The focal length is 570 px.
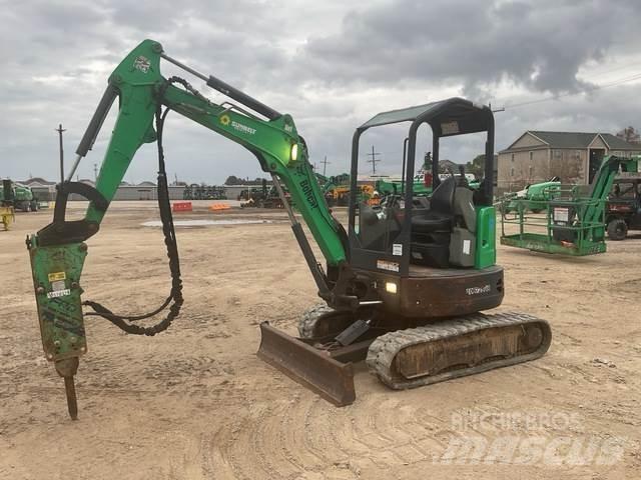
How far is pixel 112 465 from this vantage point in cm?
398

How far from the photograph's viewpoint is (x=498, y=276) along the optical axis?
6.08 metres

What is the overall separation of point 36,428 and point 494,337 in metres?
4.41

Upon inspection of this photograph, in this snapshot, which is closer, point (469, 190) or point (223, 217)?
point (469, 190)

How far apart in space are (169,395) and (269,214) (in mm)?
28973

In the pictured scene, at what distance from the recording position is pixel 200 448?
423 centimetres

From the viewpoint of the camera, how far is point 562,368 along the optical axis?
238 inches

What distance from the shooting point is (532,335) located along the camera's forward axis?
20.9 feet

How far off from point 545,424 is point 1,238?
67.0 feet

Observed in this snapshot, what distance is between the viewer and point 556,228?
14031mm

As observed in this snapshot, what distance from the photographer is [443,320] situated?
6.01 meters

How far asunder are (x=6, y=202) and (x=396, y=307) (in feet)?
98.8

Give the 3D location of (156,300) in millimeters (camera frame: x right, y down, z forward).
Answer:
(-2758, 1021, 9586)

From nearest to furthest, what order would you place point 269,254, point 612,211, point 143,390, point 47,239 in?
1. point 47,239
2. point 143,390
3. point 269,254
4. point 612,211

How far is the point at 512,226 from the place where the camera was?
23453mm

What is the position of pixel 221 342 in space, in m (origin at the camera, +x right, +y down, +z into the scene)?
(-1.23, 1.28, 7.07)

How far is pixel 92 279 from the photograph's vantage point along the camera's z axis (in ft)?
37.3

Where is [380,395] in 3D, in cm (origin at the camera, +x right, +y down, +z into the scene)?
(55, 144, 526)

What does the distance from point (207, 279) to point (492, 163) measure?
679cm

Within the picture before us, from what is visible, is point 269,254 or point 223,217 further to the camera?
point 223,217

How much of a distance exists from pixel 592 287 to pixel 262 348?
694 centimetres

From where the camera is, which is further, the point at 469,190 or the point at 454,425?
the point at 469,190

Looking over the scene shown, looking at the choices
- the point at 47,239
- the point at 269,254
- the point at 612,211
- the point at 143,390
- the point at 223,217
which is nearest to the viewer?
the point at 47,239
